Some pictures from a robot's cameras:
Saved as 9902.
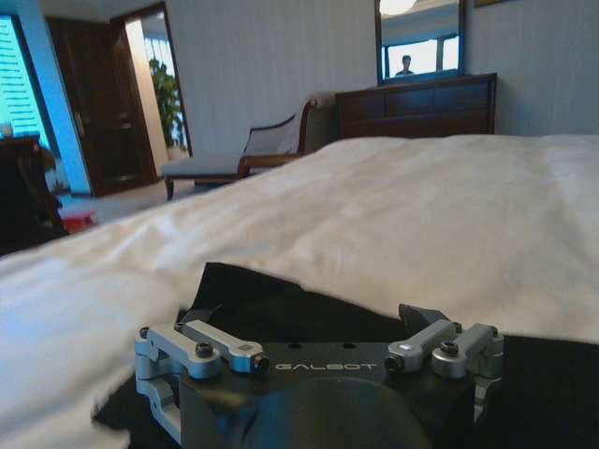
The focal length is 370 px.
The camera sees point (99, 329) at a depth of 29 cm.
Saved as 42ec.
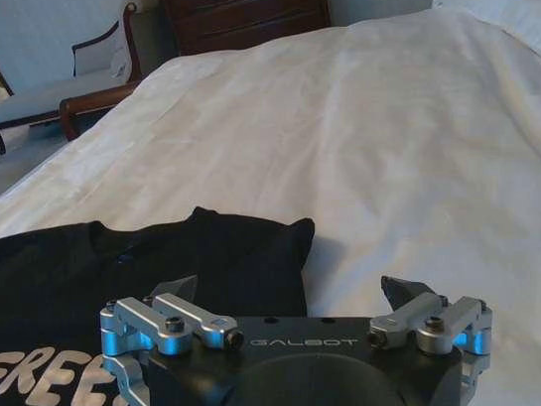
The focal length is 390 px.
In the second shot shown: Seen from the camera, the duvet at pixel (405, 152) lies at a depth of 49 cm.
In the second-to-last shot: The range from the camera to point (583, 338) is 25 cm.
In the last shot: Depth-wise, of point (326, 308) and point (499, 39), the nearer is point (326, 308).
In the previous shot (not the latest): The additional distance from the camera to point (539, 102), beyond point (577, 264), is 239 cm.
